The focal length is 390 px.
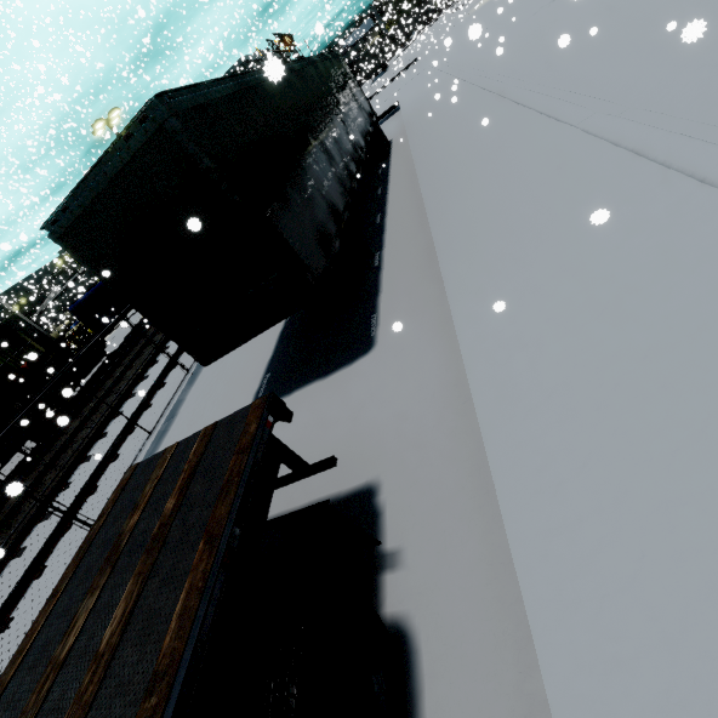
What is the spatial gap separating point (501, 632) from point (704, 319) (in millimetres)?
2478

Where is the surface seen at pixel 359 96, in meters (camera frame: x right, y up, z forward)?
(0.01, 10.37, 15.14)

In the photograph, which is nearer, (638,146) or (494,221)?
(638,146)

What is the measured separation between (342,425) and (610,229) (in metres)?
3.65

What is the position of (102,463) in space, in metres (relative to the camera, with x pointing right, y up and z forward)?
(-5.45, -2.22, 8.19)

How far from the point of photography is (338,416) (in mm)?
5270

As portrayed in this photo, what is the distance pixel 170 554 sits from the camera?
2517mm

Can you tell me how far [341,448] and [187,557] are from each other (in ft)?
8.33

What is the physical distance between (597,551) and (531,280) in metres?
2.69

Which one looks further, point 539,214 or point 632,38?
point 632,38

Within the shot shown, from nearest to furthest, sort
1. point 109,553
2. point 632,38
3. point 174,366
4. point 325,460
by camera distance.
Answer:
point 109,553 < point 325,460 < point 632,38 < point 174,366

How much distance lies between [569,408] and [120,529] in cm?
365

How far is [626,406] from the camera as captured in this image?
8.45 ft

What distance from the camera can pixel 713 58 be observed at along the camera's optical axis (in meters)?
5.35

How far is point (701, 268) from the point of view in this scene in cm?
294

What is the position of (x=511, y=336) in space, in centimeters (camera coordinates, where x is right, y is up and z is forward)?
(142, 21, 365)

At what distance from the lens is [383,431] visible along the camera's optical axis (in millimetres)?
4534

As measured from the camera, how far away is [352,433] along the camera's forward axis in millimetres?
4858

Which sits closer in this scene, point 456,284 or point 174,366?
point 456,284

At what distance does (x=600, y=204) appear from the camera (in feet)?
13.7

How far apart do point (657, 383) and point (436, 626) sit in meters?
2.25

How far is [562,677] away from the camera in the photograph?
6.23 feet

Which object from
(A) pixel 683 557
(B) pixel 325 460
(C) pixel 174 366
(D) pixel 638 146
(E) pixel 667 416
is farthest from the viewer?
(C) pixel 174 366
